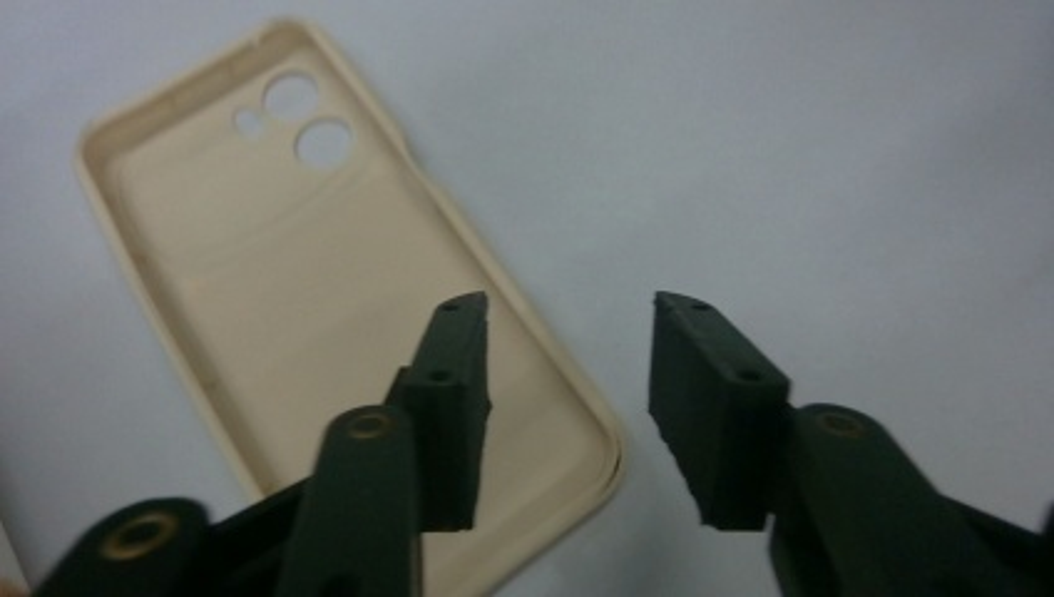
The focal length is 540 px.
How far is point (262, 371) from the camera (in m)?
0.147
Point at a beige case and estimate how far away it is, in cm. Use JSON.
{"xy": [294, 245], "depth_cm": 15.8}
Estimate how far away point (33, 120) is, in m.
0.172
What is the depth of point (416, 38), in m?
0.179
